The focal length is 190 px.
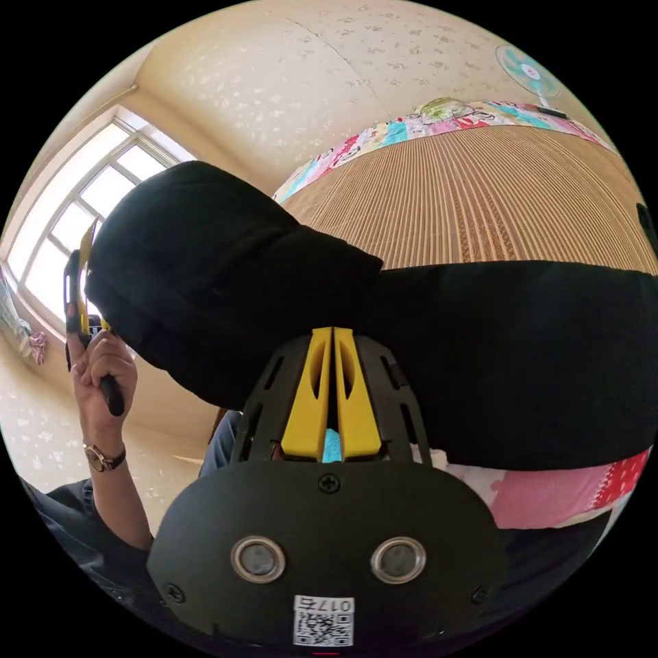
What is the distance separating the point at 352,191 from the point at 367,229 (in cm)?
23.9

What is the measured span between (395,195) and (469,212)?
0.173 metres

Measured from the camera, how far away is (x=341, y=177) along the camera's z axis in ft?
1.798

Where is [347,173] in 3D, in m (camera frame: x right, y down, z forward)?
(0.067, -0.575, 0.535)

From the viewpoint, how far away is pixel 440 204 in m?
0.237

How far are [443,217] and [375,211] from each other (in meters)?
0.149

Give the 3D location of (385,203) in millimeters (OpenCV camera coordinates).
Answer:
(113, -266, 320)

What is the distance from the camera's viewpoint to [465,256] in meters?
0.180

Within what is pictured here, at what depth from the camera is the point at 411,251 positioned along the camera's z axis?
23.2 centimetres

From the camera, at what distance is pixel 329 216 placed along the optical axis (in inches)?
16.99

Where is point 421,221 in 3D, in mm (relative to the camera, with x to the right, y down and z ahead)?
(143, -177, 244)

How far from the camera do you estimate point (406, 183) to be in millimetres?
316

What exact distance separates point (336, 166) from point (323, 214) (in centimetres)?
53.3

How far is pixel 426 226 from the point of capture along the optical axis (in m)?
0.234

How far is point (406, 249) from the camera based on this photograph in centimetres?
23.9

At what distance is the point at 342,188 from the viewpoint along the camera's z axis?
1.589 feet
